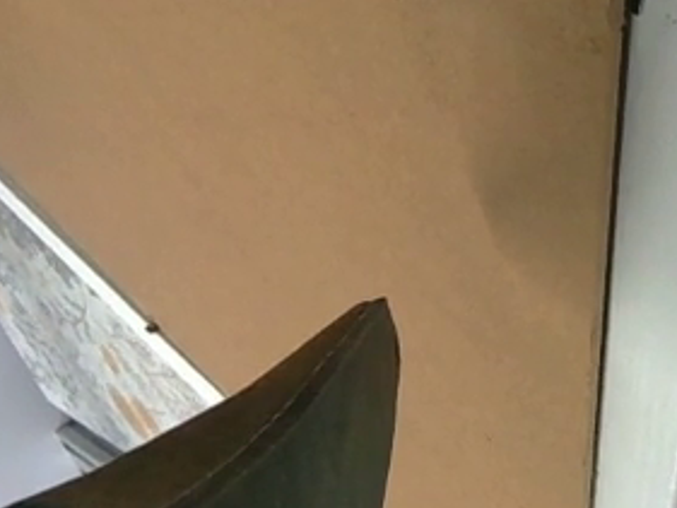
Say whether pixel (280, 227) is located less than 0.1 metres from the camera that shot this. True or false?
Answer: false
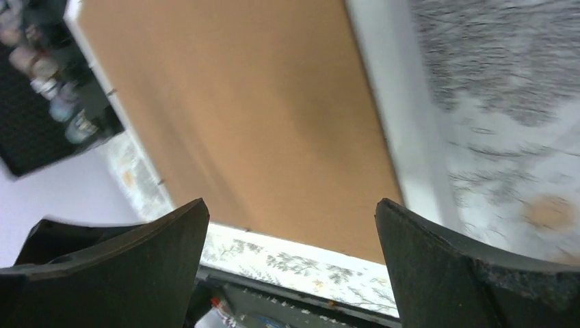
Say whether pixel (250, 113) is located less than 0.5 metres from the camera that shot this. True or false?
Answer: true
